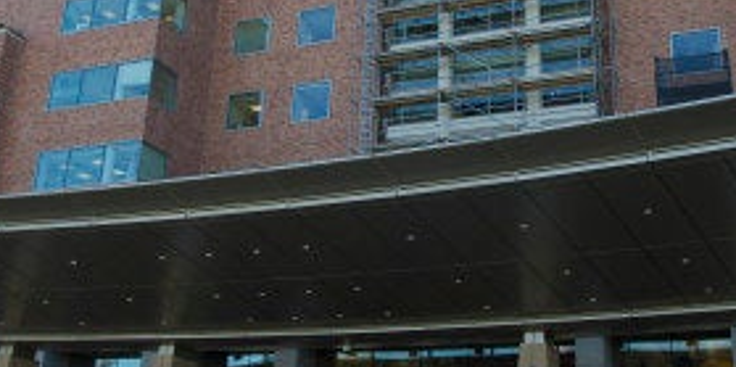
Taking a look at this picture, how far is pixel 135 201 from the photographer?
2179 centimetres

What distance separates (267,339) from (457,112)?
37.0 ft

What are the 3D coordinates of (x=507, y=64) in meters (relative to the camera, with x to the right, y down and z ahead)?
(4.91, -4.17, 36.45)

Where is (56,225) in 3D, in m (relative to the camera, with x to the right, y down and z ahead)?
(-6.69, 0.89, 22.94)

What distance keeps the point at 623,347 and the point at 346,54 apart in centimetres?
1497

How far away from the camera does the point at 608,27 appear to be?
33842mm

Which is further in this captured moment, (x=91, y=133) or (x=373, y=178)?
(x=91, y=133)

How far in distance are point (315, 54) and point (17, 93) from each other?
11359mm

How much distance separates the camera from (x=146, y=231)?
74.2ft

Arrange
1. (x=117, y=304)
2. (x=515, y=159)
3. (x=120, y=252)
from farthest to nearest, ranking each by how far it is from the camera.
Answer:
(x=117, y=304)
(x=120, y=252)
(x=515, y=159)

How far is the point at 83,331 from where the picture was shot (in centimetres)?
3187

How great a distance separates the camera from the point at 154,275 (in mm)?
25673

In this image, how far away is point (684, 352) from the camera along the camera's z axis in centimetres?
2858

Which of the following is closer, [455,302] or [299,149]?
[455,302]

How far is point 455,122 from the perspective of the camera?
35.9m

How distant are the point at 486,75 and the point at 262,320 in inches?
512

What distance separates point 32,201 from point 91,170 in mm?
14243

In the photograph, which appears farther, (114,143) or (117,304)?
(114,143)

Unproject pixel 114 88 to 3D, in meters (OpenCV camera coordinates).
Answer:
(-8.92, -3.37, 37.37)

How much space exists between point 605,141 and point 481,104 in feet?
64.7

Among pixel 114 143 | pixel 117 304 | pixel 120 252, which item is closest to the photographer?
pixel 120 252

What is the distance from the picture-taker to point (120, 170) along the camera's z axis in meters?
35.9

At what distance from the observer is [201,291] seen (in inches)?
1053
